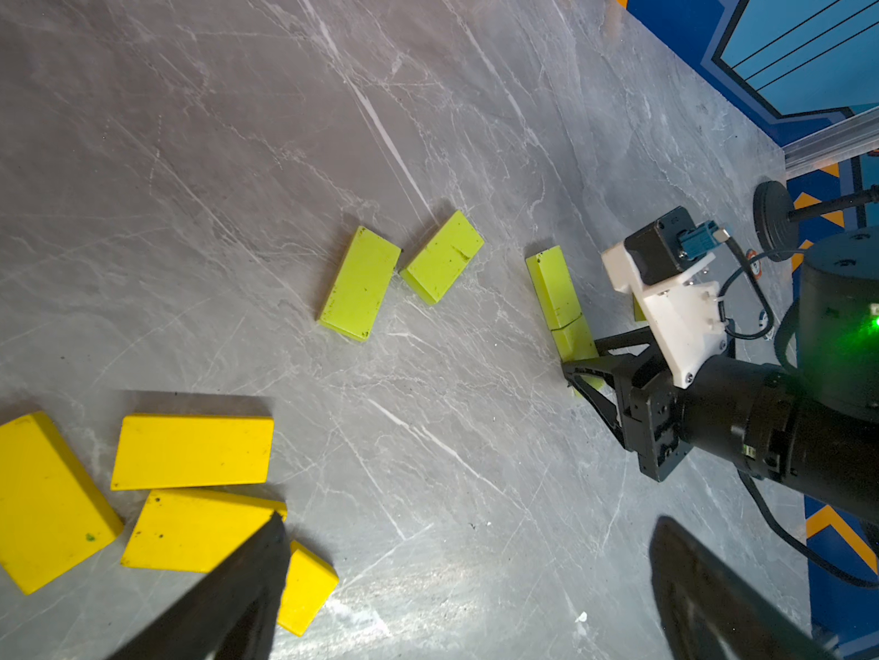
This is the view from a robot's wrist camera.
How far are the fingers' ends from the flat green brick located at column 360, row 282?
163 mm
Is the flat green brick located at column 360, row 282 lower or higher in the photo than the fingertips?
higher
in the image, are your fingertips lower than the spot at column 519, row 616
no
